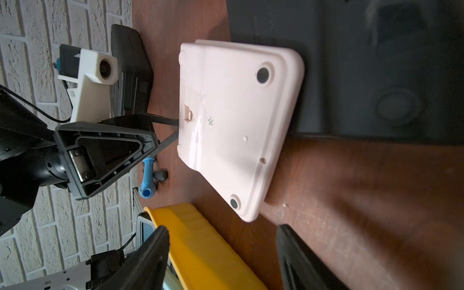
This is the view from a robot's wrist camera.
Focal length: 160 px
Work out how far the gripper fingertips are from the round stamp at (210, 122). In m, please. Answer: approx. 0.081 m
